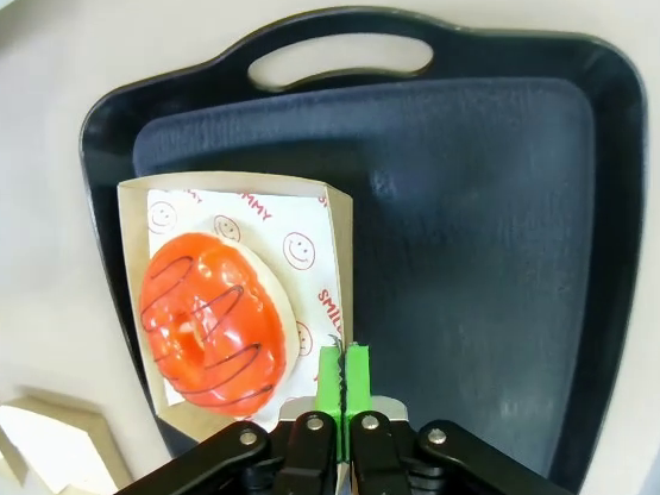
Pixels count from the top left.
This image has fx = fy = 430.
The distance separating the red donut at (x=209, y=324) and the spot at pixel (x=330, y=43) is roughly 139 millimetres.
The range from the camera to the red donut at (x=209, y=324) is 175 millimetres.
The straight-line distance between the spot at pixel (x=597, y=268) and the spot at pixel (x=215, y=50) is 233 millimetres.
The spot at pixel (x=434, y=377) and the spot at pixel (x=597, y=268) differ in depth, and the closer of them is the spot at pixel (x=597, y=268).
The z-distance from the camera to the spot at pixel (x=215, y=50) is 207 millimetres.
